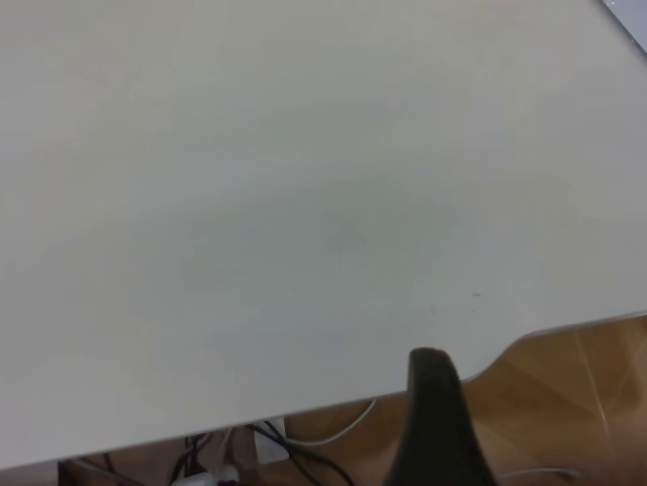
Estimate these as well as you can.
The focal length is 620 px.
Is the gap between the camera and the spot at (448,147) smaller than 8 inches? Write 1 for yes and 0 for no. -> 0
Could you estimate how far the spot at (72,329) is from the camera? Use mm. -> 467 millimeters.
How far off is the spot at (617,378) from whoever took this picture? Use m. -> 1.150 meters.
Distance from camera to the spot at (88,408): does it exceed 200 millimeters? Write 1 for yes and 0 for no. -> 1
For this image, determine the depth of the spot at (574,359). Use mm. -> 1161 millimeters.
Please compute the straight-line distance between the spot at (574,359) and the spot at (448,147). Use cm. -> 81.2 centimeters.
